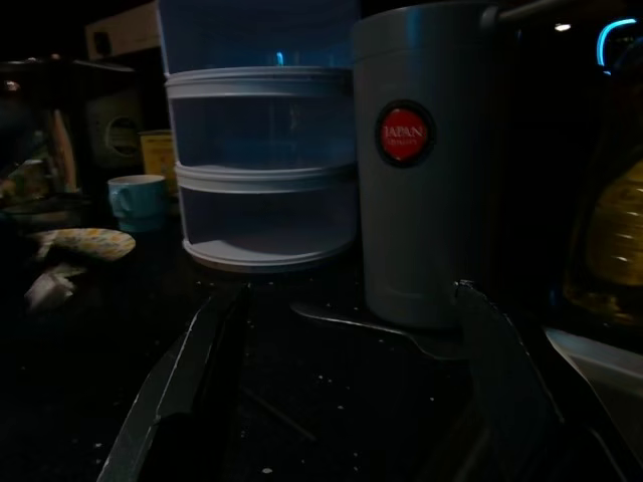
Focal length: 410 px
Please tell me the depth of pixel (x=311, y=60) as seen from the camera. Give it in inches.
21.0 inches.
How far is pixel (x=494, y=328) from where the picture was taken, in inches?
3.4 inches.
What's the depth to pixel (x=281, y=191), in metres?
0.417 metres.
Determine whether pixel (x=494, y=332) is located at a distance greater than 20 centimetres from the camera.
No.
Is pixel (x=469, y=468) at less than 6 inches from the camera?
No.
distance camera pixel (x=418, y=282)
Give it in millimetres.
313 millimetres.
